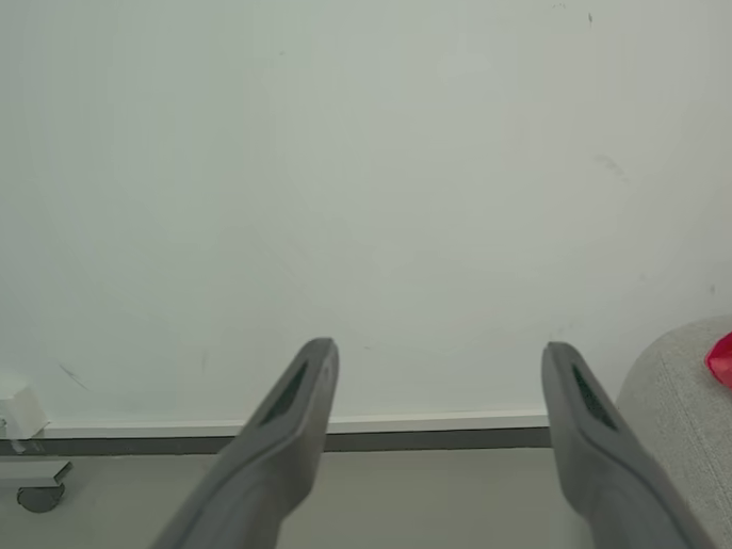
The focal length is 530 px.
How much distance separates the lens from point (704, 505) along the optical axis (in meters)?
0.27

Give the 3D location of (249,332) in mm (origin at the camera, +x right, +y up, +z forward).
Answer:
(-177, -90, 833)

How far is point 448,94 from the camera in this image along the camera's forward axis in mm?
627

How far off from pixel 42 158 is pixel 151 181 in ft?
0.54

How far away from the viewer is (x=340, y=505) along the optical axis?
772mm

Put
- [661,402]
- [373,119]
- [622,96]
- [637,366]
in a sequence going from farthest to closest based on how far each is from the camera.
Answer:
[373,119] → [622,96] → [637,366] → [661,402]

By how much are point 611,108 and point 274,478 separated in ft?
2.04

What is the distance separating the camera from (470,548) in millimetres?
644

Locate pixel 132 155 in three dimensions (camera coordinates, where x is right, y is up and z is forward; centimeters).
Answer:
(-31.0, 15.8, 77.0)

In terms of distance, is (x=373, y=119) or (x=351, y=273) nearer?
(x=373, y=119)

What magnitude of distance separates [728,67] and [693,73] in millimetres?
37

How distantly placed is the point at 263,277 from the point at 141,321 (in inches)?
9.29

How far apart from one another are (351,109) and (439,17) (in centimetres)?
14.7

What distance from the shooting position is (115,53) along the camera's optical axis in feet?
2.37

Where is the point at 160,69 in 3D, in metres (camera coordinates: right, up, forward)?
(-0.252, 0.252, 0.712)

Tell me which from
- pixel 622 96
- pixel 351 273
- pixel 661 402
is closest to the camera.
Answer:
pixel 661 402

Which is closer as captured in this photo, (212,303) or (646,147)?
(646,147)

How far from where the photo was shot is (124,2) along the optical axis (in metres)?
0.69

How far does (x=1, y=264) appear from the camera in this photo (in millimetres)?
909

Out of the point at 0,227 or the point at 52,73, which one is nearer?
the point at 52,73

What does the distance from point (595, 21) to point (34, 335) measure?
0.97m

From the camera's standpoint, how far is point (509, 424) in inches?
30.11

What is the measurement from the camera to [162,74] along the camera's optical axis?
0.71m
